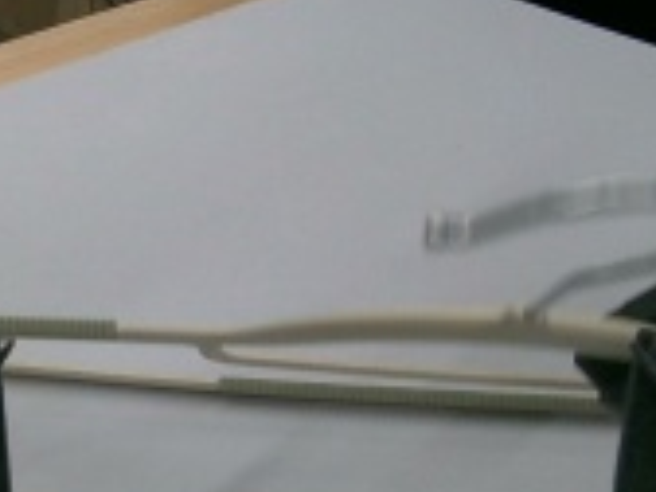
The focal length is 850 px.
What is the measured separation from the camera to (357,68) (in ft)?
1.787

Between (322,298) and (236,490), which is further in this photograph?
(322,298)

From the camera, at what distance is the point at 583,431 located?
0.314 meters

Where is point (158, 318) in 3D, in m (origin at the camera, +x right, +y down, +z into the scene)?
(-0.070, 0.030, 0.341)

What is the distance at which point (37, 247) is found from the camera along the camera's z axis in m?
0.372

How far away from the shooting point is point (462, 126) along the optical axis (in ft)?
1.620

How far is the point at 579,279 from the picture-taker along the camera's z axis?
39.0 centimetres

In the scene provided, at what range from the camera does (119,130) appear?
0.460 metres

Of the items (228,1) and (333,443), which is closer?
(333,443)

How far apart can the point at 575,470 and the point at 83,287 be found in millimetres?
206

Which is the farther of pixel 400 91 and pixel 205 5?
pixel 205 5

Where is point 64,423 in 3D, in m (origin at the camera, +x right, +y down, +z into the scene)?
(-0.095, 0.064, 0.292)

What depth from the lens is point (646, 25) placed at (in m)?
1.079

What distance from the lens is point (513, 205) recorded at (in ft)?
1.422

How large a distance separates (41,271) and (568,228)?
246mm

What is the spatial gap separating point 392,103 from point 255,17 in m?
0.143

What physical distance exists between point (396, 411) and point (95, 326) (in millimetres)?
121
